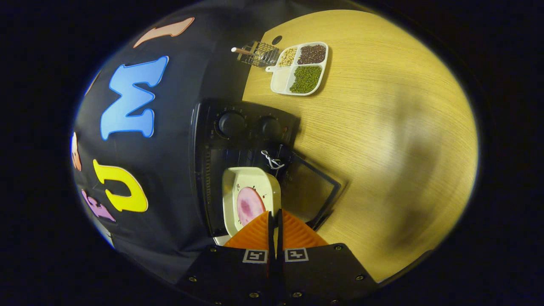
In the comparison between the spot at pixel (381, 145) and the spot at pixel (327, 183), the closer to the camera is the spot at pixel (381, 145).
The spot at pixel (308, 99) sits 24.3 cm from the camera.
The spot at pixel (357, 108) lies at a distance from the spot at pixel (308, 99) of about 10.5 cm.
Seen from the camera, the spot at pixel (231, 233) lies at a depth of 21.5 cm.
The distance between the lens and the spot at pixel (369, 164) is 16.5 cm.
